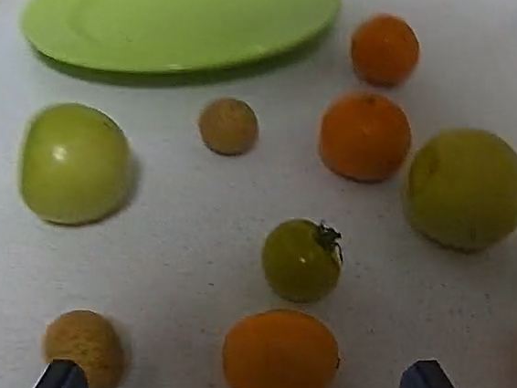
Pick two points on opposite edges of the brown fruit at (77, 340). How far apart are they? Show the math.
Physical span ≈ 2.9 cm
Edges: (51, 322), (125, 374)
Span in pixels = √((125 − 51)² + (374 − 322)²) = 90 px
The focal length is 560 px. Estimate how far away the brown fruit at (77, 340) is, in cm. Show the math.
Distance = focal length × physical span / span in pixels = 560 × 2.9 / 90 = 18.0 cm
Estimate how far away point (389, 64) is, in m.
0.296
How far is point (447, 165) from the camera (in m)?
0.202
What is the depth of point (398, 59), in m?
0.295
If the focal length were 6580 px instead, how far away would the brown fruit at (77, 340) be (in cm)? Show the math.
Distance = focal length × physical span / span in pixels = 6580 × 2.9 / 90 = 212.0 cm
